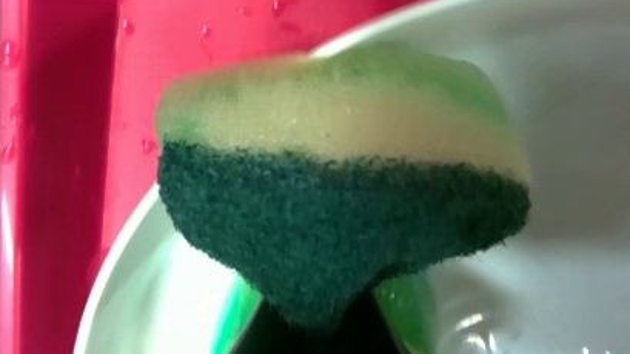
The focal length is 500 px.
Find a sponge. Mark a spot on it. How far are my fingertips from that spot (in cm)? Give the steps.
Where the fingertips would meet: at (316, 299), depth ≈ 9.5 cm
Sponge: at (345, 166), depth ≈ 7.2 cm
Ahead = object depth - fingertip depth = 7.2 - 9.5 = -2.3 cm
Right of the fingertips ≈ 0.4 cm
Down from the fingertips ≈ -2.7 cm
Total distance = √(ahead² + right² + down²) = √((-2.3)² + 0.4² + (-2.7)²) = 3.6 cm
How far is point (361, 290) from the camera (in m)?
0.079
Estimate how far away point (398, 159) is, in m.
0.074
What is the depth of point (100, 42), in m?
0.096
